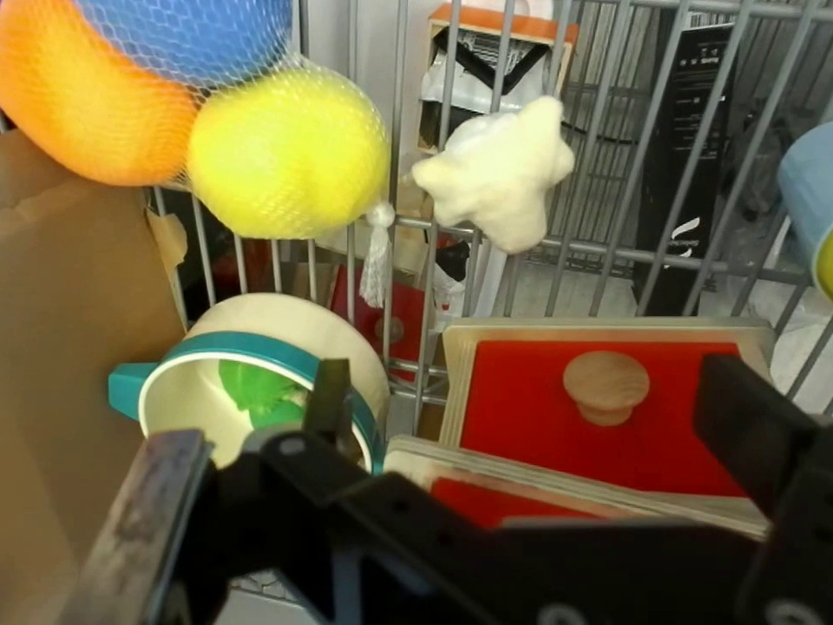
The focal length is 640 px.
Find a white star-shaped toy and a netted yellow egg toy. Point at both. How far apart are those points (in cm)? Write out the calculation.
White star-shaped toy: pixel (495, 174), depth ≈ 24.0 cm
Netted yellow egg toy: pixel (291, 156), depth ≈ 23.3 cm
Offset across the image ≈ 7.6 cm
Depth offset = 24.0 − 23.3 = 0.7 cm
Distance = √(offset across the image² + depth offset²) = √(7.6² + 0.7²) = 7.6 cm
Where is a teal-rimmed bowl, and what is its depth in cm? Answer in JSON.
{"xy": [196, 401], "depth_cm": 36.5}
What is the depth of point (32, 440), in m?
0.311
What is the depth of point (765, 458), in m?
0.131
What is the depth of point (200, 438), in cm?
11.4
